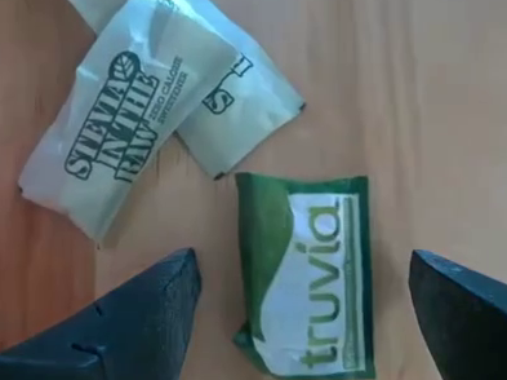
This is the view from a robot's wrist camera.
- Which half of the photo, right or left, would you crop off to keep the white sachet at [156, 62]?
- Right
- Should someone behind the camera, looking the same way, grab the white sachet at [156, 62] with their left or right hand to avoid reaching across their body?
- Left
